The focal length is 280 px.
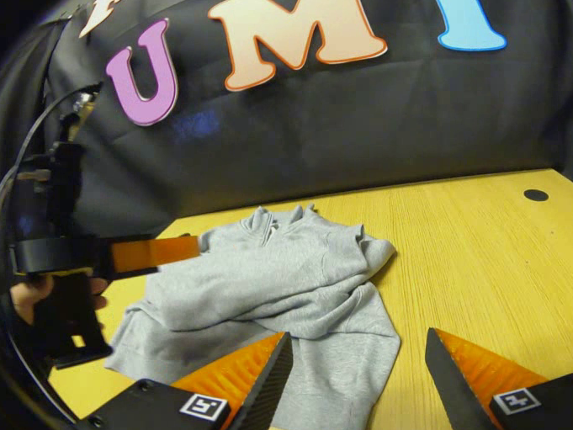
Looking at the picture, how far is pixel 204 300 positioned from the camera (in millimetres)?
383

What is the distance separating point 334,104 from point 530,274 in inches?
20.92

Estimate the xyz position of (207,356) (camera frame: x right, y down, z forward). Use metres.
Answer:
(-0.117, 0.202, 0.299)

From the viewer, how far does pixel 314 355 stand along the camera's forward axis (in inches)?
10.13

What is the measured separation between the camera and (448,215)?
0.432m

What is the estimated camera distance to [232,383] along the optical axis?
9.3cm

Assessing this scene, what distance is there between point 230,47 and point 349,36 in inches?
10.94

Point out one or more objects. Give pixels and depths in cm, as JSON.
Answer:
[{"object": "yellow counter", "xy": [490, 269], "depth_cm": 27.8}]

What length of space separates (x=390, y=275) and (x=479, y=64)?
56.1cm

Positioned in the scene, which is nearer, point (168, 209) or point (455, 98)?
point (455, 98)

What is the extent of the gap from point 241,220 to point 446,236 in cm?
44.1

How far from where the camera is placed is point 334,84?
0.525 m

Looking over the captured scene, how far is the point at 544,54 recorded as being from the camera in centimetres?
30.2

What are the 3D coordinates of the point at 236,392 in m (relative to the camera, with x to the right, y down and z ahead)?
(-0.026, 0.079, 0.086)

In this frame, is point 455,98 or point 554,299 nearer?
point 554,299

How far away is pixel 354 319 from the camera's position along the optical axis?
286 millimetres

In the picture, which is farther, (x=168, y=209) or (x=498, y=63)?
(x=168, y=209)

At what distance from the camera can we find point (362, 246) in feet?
1.200
